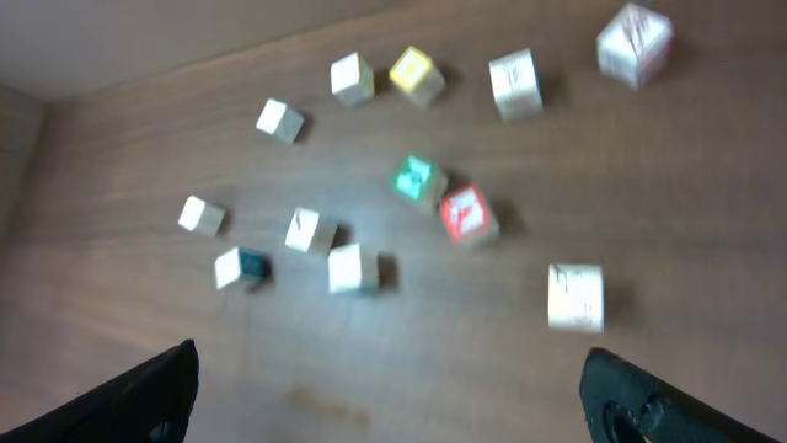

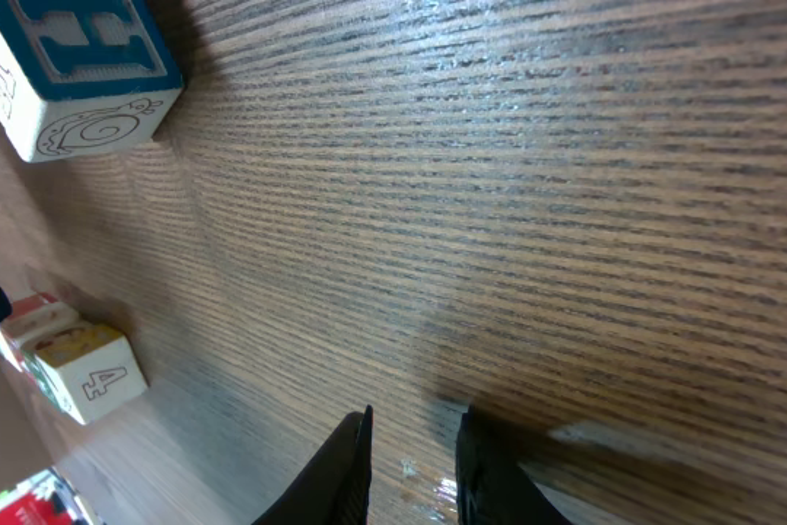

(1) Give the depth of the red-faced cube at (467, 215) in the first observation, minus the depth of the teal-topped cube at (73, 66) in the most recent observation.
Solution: 18.4 cm
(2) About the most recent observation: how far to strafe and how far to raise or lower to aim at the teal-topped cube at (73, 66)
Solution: 6.8 cm to the left, 6.8 cm up
